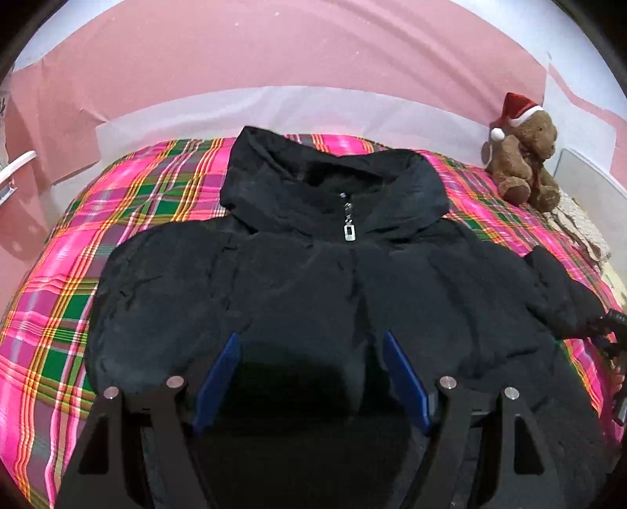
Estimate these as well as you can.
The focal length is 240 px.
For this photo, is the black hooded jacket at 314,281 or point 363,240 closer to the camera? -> The closer one is the black hooded jacket at 314,281.
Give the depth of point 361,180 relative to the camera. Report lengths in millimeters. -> Close to 267 mm.
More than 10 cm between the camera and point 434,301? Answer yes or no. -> Yes
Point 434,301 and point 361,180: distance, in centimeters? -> I'd say 16.6 cm.
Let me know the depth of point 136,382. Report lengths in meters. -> Roughly 0.112 m.
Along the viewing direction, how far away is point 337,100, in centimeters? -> Depth: 56.0 cm.
